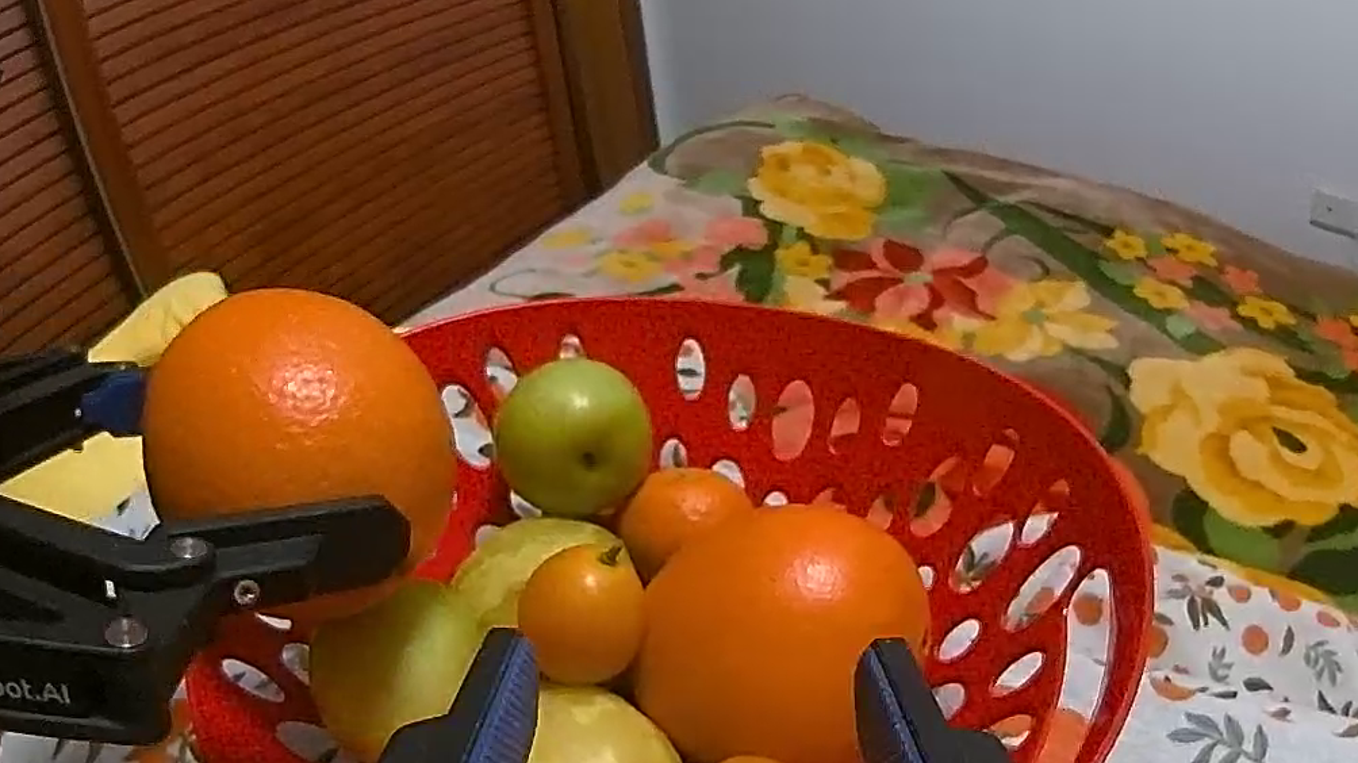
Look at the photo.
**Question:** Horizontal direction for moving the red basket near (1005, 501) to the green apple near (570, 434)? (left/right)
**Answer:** Left

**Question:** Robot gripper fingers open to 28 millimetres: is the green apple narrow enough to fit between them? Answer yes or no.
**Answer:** No

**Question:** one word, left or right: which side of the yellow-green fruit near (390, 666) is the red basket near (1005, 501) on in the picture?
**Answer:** Right

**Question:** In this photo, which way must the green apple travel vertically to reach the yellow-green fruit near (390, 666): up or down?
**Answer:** Down

